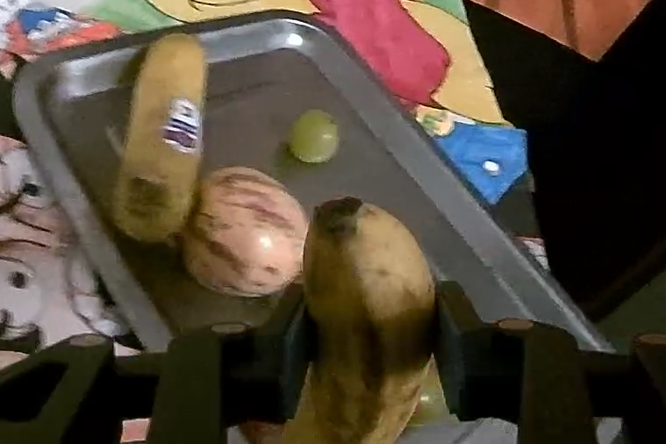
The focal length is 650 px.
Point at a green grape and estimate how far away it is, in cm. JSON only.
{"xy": [313, 135], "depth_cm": 31.5}
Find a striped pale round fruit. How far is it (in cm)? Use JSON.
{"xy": [243, 240], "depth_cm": 22.5}
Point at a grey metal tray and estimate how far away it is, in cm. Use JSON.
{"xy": [427, 166], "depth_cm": 35.0}
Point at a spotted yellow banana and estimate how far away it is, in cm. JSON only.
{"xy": [366, 306], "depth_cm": 12.7}
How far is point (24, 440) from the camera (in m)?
0.061
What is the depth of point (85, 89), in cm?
28.6
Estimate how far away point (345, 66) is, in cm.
37.4
